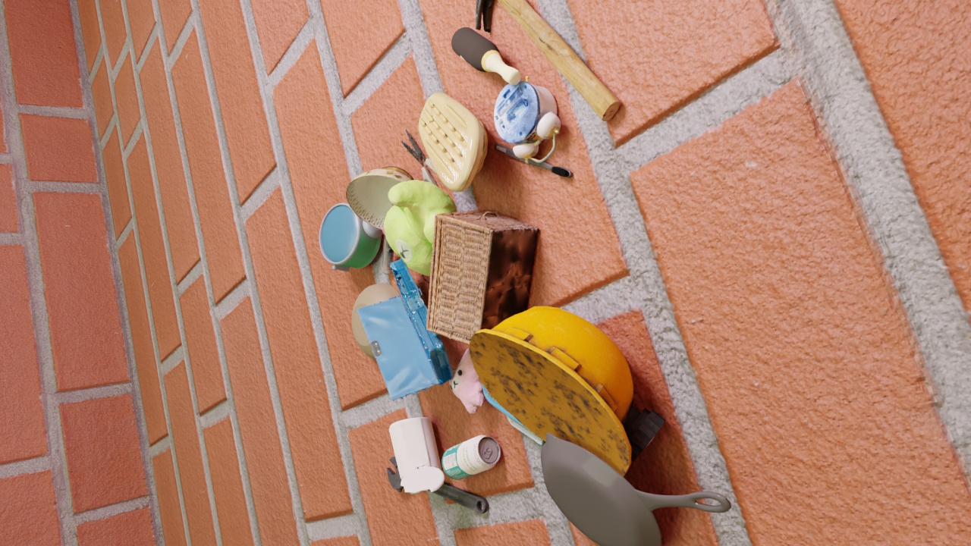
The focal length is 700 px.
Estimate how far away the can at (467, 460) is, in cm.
113.4
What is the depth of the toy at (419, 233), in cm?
114.4
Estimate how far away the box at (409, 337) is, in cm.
116.0
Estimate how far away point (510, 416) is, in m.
1.024
